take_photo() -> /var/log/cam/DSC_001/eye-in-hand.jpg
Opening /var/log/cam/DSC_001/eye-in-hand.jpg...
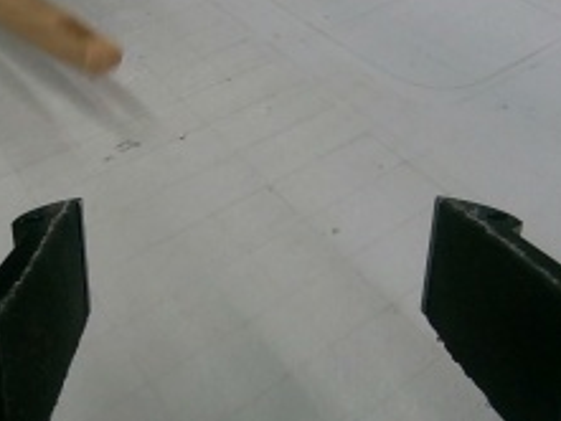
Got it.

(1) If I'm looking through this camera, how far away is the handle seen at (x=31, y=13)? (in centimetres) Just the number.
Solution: 20
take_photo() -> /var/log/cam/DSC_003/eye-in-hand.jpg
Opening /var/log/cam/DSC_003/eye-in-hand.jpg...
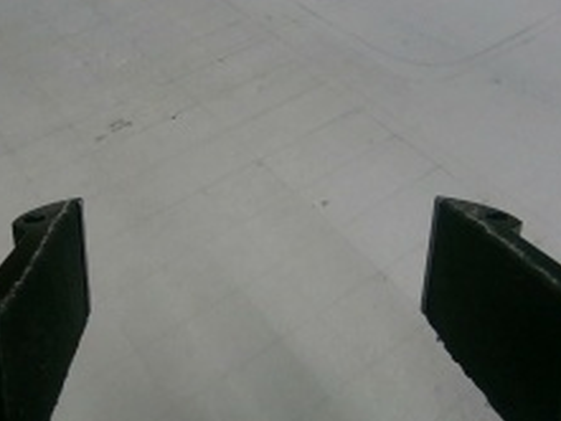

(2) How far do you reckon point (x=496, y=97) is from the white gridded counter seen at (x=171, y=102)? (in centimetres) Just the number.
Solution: 13
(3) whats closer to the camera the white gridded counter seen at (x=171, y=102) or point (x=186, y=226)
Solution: point (x=186, y=226)
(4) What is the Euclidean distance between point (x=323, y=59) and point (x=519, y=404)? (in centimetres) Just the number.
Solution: 18
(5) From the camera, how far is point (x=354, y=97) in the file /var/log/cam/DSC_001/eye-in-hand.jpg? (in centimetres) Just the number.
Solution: 23
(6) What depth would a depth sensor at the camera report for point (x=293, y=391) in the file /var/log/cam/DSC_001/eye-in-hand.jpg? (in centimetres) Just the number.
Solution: 15
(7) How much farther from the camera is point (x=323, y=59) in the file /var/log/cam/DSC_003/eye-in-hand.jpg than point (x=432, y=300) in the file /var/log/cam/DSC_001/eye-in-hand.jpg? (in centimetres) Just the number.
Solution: 12
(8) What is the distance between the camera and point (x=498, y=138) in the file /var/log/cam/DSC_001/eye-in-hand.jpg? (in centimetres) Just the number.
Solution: 22
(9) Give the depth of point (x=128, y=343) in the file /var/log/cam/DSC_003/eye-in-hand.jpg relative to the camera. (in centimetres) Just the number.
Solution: 15
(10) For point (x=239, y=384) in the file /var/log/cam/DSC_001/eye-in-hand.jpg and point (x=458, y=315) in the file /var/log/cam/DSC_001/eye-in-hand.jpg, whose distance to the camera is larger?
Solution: point (x=239, y=384) in the file /var/log/cam/DSC_001/eye-in-hand.jpg
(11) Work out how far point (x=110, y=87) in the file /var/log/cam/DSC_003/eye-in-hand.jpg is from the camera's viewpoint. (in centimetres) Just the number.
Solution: 22
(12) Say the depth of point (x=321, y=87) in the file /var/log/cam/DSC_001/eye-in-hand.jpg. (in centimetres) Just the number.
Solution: 23
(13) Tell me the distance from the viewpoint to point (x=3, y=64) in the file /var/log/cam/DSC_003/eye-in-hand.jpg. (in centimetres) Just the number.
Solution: 23
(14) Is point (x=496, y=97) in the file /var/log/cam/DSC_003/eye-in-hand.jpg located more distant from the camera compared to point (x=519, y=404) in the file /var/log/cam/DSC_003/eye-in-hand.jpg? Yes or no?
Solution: yes
